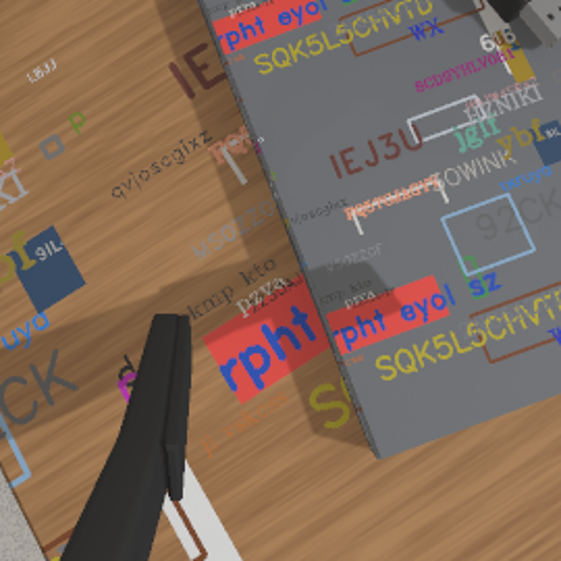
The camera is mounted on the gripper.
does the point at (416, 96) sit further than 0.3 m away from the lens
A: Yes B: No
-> B
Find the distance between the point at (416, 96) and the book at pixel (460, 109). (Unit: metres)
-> 0.012 m
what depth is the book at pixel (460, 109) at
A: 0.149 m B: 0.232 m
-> A
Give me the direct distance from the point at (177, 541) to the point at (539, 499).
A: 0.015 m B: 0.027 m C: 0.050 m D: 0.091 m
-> D
